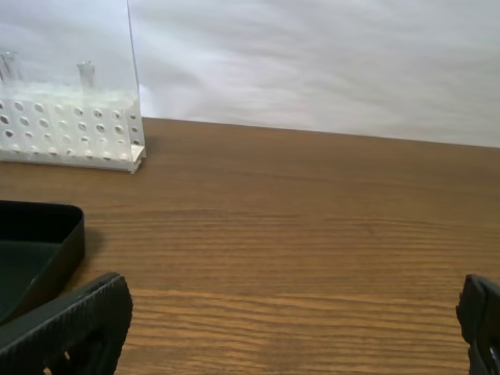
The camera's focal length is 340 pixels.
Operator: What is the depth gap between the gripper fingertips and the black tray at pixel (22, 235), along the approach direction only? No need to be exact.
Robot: Roughly 6 in ahead of the tips.
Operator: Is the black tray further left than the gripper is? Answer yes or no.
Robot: Yes.
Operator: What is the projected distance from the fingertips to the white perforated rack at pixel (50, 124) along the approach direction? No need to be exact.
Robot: That'd be 12 in.
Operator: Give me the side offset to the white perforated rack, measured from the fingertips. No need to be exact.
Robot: Approximately 13 in left.
